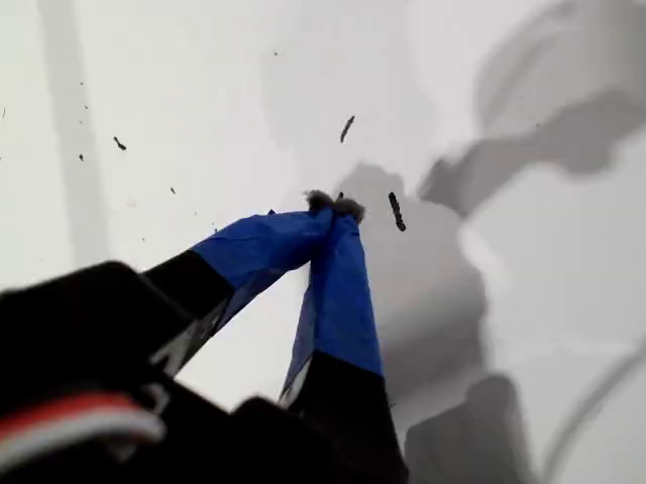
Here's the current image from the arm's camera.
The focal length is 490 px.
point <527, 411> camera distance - 17 centimeters.
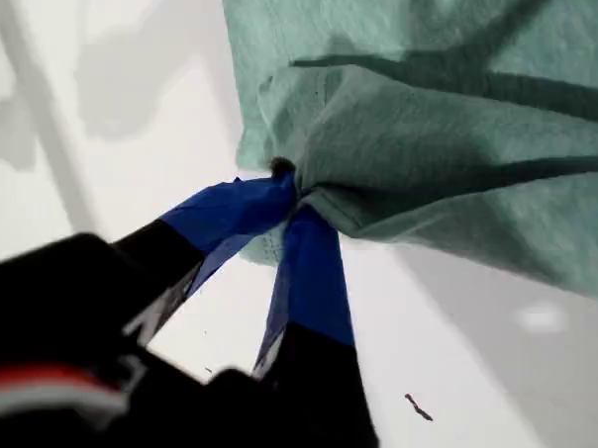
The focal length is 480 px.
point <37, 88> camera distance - 28 centimeters.
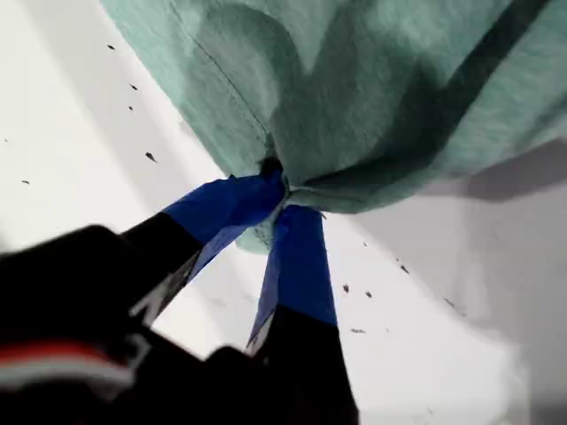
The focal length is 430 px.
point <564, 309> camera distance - 14 centimeters.
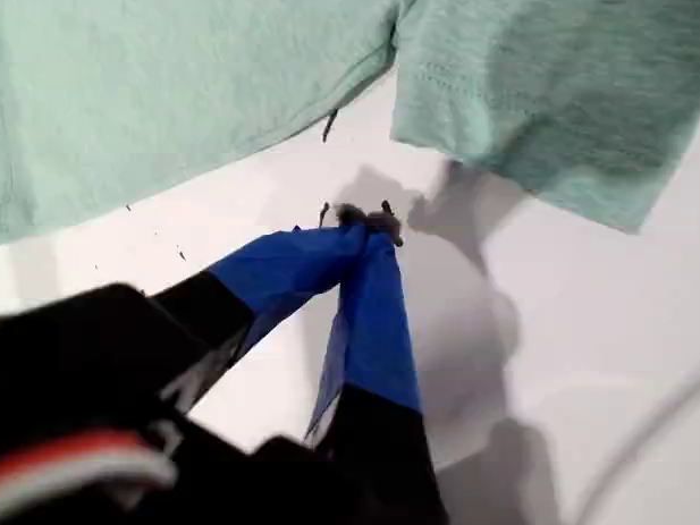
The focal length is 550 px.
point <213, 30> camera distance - 20 centimeters.
